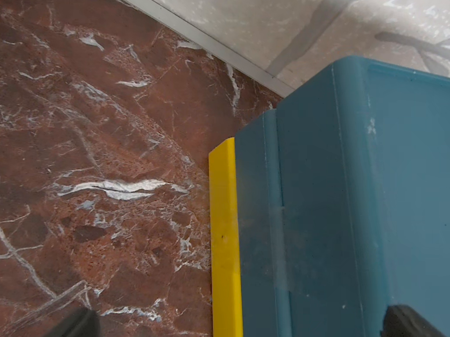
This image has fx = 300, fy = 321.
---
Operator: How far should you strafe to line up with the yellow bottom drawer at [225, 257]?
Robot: Best guess: 14 millimetres to the left.
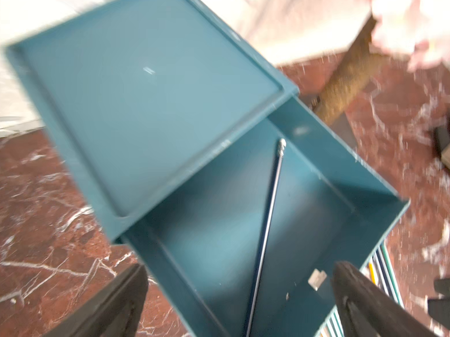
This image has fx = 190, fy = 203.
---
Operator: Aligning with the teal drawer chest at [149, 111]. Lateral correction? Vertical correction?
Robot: Go 76 millimetres to the left and 50 millimetres up.
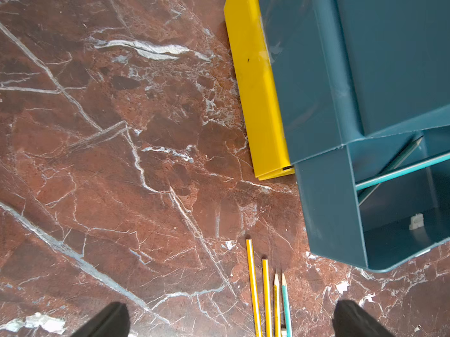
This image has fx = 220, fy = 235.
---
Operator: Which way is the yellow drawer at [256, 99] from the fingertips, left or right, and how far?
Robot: Estimate: 27 millimetres to the right.
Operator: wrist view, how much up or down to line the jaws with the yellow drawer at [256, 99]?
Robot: Nudge it 67 millimetres up.
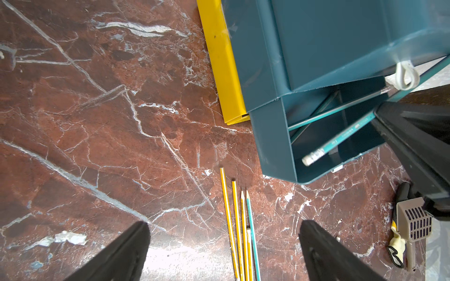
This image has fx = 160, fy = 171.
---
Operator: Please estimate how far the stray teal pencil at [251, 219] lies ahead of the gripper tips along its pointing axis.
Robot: Approximately 125 millimetres.
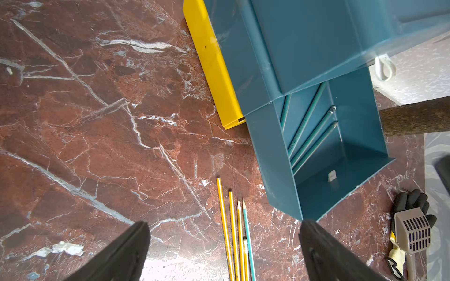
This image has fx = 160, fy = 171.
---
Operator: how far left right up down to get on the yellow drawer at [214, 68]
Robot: About 14 millimetres to the left and 71 millimetres up.
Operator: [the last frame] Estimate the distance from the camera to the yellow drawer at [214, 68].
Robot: It's roughly 228 millimetres from the lens.
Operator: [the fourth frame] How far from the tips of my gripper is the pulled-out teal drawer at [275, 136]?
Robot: It measures 103 millimetres.
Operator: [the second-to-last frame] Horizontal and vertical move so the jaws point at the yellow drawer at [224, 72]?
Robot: 1 millimetre to the right and 67 millimetres up to line up with the yellow drawer at [224, 72].
